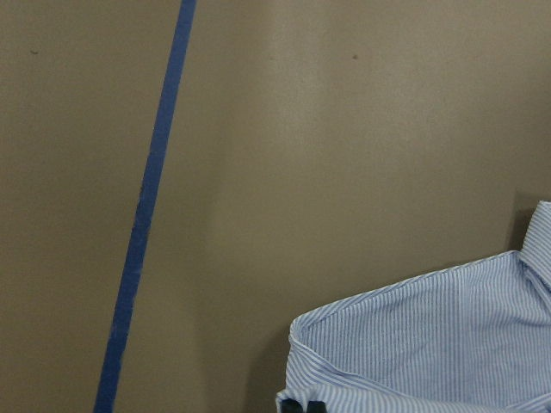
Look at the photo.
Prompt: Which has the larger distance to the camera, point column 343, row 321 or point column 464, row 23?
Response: point column 464, row 23

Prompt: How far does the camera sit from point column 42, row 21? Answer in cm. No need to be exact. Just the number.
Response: 26

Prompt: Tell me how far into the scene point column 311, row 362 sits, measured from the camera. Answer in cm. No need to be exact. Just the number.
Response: 21

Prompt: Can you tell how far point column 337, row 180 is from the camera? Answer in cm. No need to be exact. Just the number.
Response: 27

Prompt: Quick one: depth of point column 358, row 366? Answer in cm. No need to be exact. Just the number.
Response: 25

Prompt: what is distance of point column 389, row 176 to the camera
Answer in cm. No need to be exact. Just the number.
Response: 27

